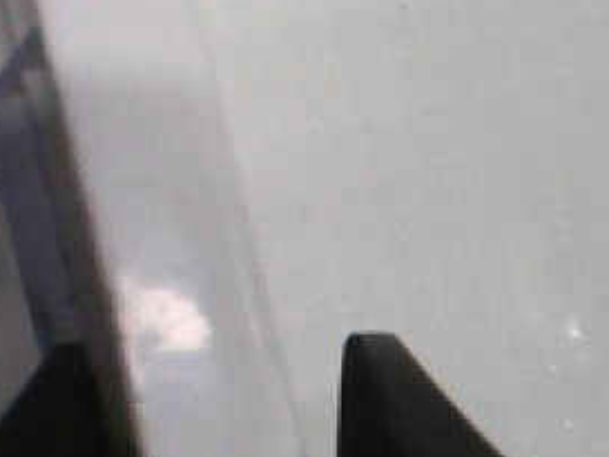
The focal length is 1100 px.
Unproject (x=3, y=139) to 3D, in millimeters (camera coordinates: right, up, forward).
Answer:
(-33, 10, 120)

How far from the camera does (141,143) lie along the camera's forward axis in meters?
0.099

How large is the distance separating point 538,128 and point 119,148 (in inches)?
11.34

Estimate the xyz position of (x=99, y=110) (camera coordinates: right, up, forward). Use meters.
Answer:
(-0.018, 0.011, 0.098)

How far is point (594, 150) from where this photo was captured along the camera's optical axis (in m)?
0.378

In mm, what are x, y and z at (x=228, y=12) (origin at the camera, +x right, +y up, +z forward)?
(-22, 64, 324)

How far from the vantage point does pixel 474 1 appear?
361 millimetres

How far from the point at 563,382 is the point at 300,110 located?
119 mm

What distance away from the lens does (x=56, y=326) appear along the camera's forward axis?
0.394 ft

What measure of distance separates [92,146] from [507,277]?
0.272 meters

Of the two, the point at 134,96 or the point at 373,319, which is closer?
the point at 134,96

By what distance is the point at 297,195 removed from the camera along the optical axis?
1.070ft

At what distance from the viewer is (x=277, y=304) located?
0.320 metres

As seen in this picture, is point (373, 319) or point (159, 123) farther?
point (373, 319)

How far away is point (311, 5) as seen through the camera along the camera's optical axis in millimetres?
333

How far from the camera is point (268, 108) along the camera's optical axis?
327mm

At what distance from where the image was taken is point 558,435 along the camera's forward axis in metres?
0.352

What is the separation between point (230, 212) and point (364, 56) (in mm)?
247

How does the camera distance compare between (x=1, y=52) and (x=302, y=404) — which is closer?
(x=1, y=52)

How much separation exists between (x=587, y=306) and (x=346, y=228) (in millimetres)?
90
